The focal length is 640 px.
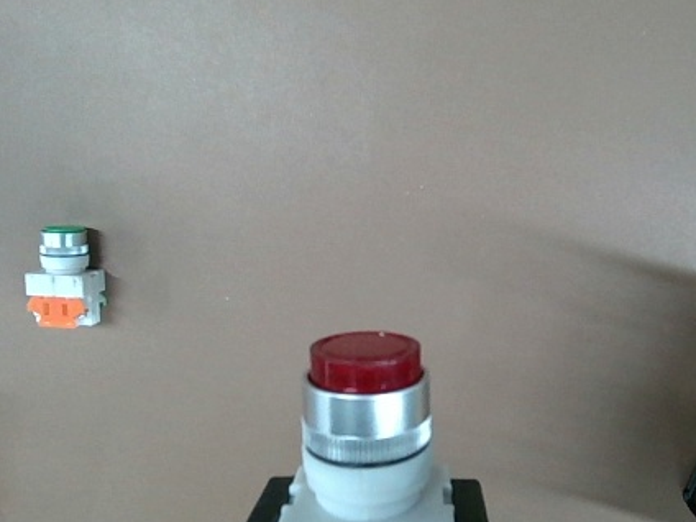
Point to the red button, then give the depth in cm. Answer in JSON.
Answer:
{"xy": [366, 445], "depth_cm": 12.6}

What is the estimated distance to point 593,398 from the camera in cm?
41.3

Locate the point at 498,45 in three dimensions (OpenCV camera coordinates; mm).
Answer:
(92, -132, 388)

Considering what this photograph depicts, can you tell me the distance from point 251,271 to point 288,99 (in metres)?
0.11

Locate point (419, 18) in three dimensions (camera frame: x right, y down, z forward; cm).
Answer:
(4.4, -14.7, 39.2)

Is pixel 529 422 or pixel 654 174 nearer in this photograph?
pixel 654 174

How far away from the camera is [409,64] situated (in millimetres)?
396

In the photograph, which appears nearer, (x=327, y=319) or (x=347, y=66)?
(x=347, y=66)

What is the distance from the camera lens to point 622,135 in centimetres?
38.6

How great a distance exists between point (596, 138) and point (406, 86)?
0.404ft

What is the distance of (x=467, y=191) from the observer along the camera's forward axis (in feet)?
1.32

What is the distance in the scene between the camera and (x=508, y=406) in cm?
42.1

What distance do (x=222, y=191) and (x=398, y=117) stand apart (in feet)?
0.40

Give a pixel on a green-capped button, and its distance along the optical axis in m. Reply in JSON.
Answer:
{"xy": [64, 278], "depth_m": 0.416}

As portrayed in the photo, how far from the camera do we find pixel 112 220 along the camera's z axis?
0.43 meters

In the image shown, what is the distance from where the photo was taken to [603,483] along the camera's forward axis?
42.1 cm

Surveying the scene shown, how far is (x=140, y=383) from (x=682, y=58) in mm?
411

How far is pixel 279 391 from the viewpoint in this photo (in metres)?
0.44

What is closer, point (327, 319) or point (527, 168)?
point (527, 168)
